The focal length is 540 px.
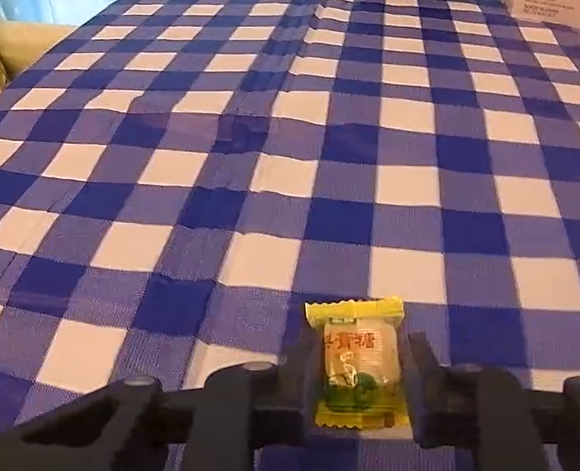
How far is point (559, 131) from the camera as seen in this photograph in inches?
10.66

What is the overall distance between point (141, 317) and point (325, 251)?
0.245 ft

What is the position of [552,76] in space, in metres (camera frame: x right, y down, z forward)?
(0.174, -0.107, 0.324)

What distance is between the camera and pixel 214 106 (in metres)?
0.294

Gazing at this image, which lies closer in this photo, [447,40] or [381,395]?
[381,395]

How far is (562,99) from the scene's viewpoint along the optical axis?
0.978 feet

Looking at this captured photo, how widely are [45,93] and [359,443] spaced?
285 mm

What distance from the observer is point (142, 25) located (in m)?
0.400

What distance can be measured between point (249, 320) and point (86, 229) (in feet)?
0.289

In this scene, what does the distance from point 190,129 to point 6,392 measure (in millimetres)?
165

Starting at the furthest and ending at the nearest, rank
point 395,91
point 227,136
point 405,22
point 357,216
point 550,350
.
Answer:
point 405,22 > point 395,91 > point 227,136 > point 357,216 > point 550,350

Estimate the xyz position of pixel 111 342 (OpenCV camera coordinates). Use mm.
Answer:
(-63, 37, 181)

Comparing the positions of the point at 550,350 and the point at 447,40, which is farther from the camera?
the point at 447,40

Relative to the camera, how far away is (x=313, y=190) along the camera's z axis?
9.45 inches

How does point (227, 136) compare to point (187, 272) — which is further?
point (227, 136)

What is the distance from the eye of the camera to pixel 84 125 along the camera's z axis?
28.5 centimetres

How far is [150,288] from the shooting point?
199mm

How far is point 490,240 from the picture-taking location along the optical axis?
21.3 cm

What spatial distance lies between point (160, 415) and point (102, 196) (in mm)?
167

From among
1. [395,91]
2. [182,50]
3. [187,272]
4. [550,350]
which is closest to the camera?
[550,350]

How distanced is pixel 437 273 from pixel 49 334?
14.7 centimetres

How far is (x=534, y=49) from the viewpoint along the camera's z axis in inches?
14.34

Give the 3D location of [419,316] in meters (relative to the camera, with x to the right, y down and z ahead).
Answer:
(0.045, 0.029, 0.187)
